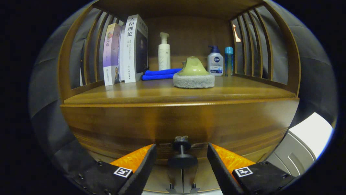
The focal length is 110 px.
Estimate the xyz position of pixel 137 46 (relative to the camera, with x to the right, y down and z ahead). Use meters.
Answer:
(-0.116, -0.189, 0.293)

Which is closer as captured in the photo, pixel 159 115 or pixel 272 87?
pixel 159 115

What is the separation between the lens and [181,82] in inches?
6.48

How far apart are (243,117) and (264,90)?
3.83 inches

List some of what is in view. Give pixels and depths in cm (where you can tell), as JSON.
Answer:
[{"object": "drawer knob", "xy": [182, 152]}, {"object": "sponge", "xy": [193, 77], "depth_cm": 15.6}]

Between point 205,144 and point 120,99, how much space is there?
139 mm

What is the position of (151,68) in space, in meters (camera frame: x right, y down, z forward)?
(-0.098, -0.147, 0.451)

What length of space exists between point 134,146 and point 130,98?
0.086m

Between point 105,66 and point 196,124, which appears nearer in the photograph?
point 196,124

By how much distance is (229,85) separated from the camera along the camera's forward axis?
0.187 meters

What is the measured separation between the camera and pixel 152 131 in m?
0.131

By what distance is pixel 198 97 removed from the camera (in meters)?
0.124

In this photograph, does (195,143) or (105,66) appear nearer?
(195,143)

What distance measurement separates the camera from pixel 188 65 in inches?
6.93

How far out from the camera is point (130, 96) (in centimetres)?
13.3

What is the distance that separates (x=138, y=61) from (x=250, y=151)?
1.323ft

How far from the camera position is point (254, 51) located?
0.864ft

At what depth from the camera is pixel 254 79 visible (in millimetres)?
285
